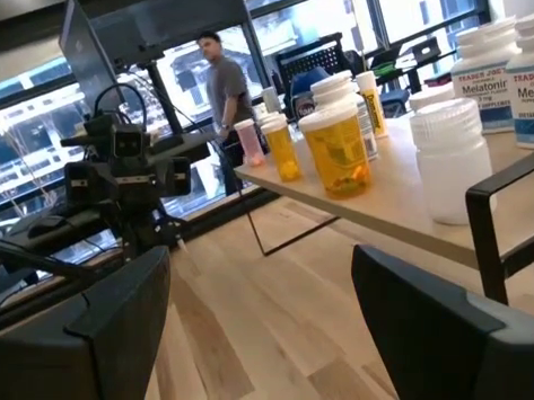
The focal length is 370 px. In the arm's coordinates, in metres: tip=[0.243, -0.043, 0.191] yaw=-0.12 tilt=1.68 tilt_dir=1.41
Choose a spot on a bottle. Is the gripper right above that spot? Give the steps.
Bottle: pixel (454, 158)
Going straight down, the gripper lands: below the picture
Offset right in the picture ≈ 0.102 m
Offset up in the picture ≈ 0.083 m
Picture right, in the arm's axes = (cos(yaw), sin(yaw)) = (cos(-0.12), sin(-0.12)) = (0.993, -0.120)
Picture up, in the arm's axes = (-sin(yaw), cos(yaw)) = (0.120, 0.993)
Move = offset right × picture right + offset up × picture up = 0.102 × (0.993, -0.120) + 0.083 × (0.120, 0.993) = (0.111, 0.070) m
Goal = tip + move = (0.243, -0.043) + (0.111, 0.070) = (0.354, 0.027) m
Length of the move = √(0.111² + 0.070²) = 0.131 m
Lined up (within 0.02 m)? 0.131 ≥ 0.02, so no
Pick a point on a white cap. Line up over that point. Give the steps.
White cap: pixel (434, 95)
Going straight down, the gripper lands: below the picture
Offset right in the picture ≈ 0.127 m
Offset up in the picture ≈ 0.138 m
Picture right, in the arm's axes = (cos(yaw), sin(yaw)) = (cos(-0.12), sin(-0.12)) = (0.993, -0.120)
Picture up, in the arm's axes = (-sin(yaw), cos(yaw)) = (0.120, 0.993)
Move = offset right × picture right + offset up × picture up = 0.127 × (0.993, -0.120) + 0.138 × (0.120, 0.993) = (0.143, 0.122) m
Goal = tip + move = (0.243, -0.043) + (0.143, 0.122) = (0.386, 0.079) m
Length of the move = √(0.143² + 0.122²) = 0.188 m
Lined up before the move (within 0.02 m)? 0.188 ≥ 0.02, so no
